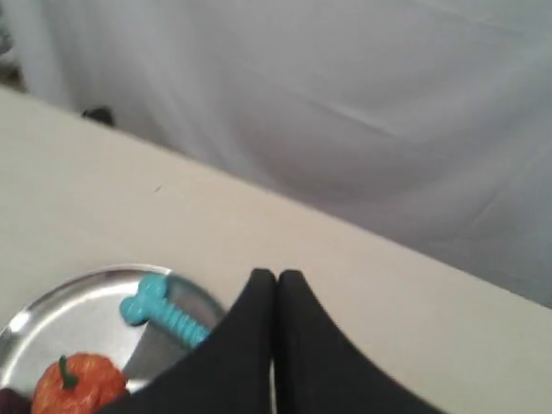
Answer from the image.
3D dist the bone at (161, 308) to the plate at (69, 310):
4 in.
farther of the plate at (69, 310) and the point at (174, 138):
The point at (174, 138).
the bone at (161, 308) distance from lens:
20 in.
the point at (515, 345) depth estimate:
22 in.
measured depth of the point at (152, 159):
27 in.
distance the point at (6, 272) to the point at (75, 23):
30 in.
